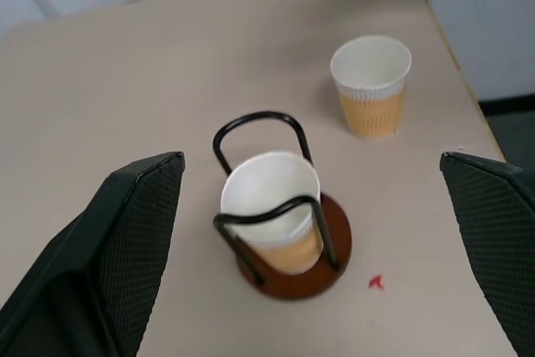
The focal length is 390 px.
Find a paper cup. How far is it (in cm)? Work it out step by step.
Location: (370, 67)
Edge pixels: (371, 35), (371, 137)
Apparent span = 137 - 35 = 102 px
Real span: about 9.7 cm
Depth = focal length * real span / apparent span = 390 * 9.7 / 102 = 37.1 cm
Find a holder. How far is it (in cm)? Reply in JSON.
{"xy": [278, 285], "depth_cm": 31.6}
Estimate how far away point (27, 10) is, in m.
0.910
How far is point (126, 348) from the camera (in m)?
0.069
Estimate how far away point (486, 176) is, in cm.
8.2
